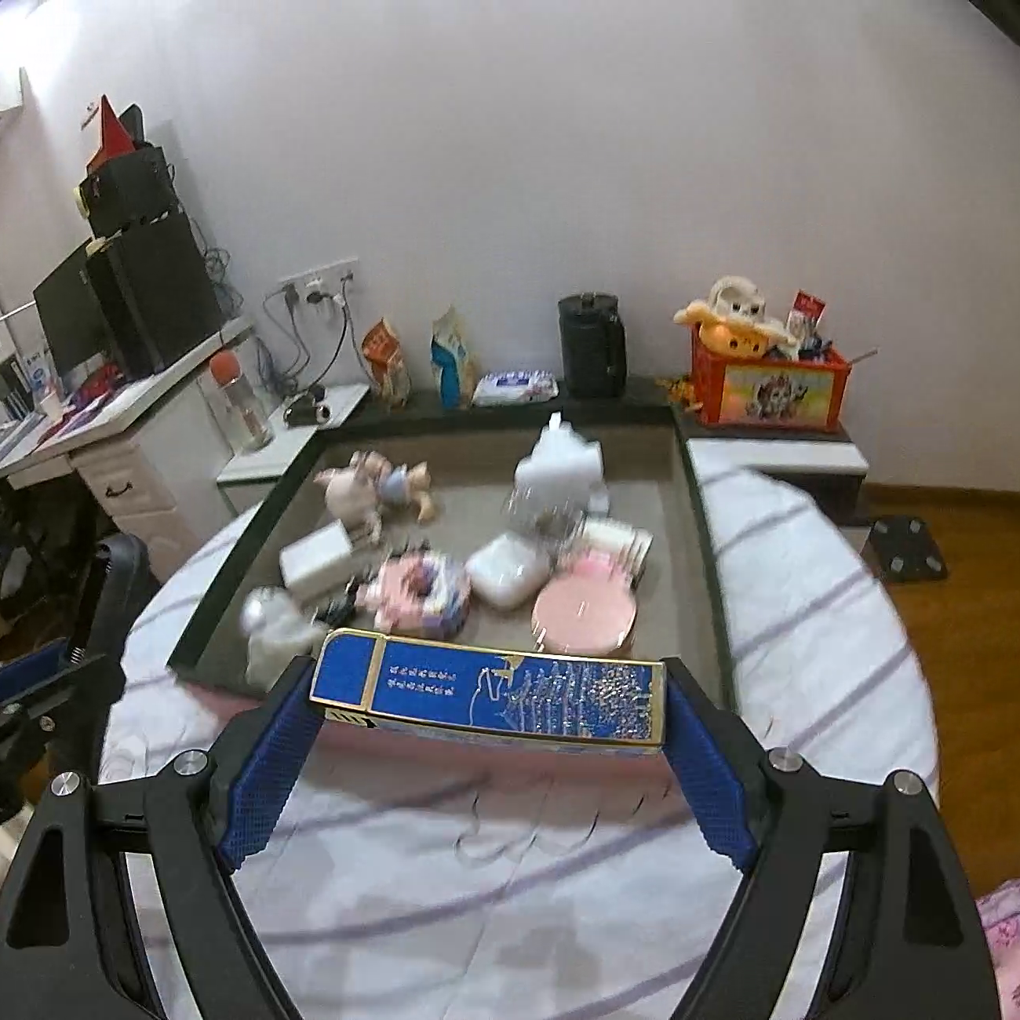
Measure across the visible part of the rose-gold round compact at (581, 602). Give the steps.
True size ≈ 4.4 cm
Edges: (537, 598), (637, 608)
Size in the image = sqrt((637 - 537)^2 + (608 - 598)^2) = 100 px
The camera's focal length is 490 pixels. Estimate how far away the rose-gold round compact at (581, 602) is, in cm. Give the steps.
Distance = focal length * true size / size in the image = 490 * 4.4 / 100 = 21.6 cm
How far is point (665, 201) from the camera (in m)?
0.790
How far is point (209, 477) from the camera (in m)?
1.047
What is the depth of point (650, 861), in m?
0.163
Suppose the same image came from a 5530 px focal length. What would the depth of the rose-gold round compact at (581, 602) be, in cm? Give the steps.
Distance = focal length * true size / size in the image = 5530 * 4.4 / 100 = 243.3 cm
